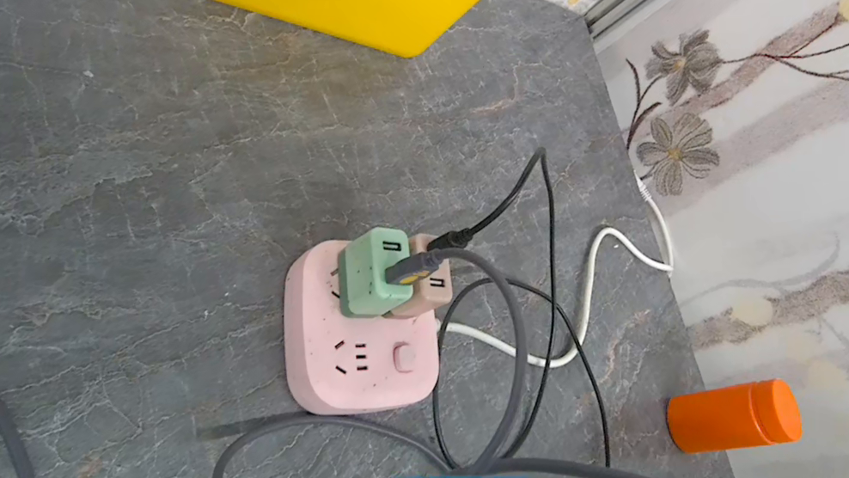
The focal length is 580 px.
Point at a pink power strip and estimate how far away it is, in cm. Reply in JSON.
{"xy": [362, 365], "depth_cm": 35.0}
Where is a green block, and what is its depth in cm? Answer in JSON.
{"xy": [379, 248], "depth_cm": 33.5}
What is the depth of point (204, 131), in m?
0.369
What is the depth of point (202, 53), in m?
0.387
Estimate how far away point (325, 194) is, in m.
0.414
